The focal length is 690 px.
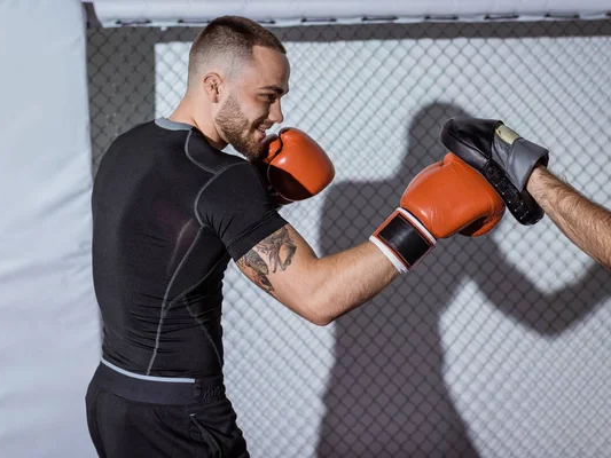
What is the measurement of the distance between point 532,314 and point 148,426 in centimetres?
225

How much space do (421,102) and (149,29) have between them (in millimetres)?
1201

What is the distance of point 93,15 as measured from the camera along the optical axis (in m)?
2.23

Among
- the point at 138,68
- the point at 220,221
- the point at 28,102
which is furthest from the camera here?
the point at 138,68

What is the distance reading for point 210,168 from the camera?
4.65 ft

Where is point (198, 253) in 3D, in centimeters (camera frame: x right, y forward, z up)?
(-23, 146, -5)

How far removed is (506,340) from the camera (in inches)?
128

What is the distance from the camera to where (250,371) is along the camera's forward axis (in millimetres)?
3063

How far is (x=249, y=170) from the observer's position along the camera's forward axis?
1410 mm

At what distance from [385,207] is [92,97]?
134cm

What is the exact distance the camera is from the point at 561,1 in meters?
2.39

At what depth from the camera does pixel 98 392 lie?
1.61 metres

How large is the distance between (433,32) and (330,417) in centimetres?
178

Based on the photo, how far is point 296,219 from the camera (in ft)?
9.87

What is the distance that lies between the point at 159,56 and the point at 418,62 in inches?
43.9

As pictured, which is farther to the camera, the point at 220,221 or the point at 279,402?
the point at 279,402

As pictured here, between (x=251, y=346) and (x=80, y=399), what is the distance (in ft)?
2.98

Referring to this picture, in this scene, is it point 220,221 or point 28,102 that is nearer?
point 220,221

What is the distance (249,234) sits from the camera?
136 cm

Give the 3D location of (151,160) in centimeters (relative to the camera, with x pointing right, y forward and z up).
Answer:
(-33, 148, 15)

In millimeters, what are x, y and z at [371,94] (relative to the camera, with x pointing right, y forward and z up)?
(288, 3001, 583)

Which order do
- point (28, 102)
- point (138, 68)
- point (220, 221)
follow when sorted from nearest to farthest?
point (220, 221) < point (28, 102) < point (138, 68)

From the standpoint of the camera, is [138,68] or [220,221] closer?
[220,221]
